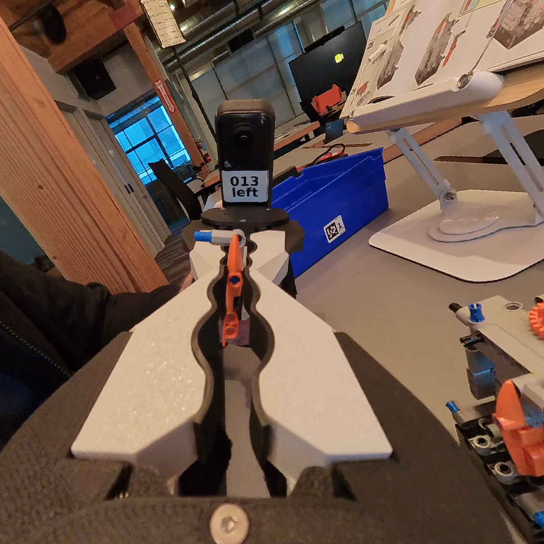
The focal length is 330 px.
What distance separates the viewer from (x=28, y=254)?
2.917 metres

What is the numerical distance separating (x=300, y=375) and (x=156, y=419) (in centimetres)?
3.5

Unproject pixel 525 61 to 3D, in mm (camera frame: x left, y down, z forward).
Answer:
(-168, -140, 259)

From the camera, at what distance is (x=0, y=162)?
26.28 inches

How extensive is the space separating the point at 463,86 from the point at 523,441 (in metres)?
0.263

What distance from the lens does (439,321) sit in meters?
0.320

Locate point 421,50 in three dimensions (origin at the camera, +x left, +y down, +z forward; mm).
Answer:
(-143, -216, 368)

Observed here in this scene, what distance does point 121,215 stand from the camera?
2.812 feet

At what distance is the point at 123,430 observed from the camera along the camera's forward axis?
6.1 centimetres

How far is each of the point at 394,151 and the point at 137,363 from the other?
944mm

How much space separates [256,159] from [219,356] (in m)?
0.241

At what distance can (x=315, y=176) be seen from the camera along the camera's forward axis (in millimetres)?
732

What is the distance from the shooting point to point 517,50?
268 millimetres

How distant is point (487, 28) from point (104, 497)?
0.389 meters

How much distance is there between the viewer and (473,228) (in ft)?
1.389

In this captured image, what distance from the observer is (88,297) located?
422 mm

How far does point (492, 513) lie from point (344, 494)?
0.024 meters

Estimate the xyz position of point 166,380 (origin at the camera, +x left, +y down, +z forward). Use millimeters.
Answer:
(26, 27, 74)
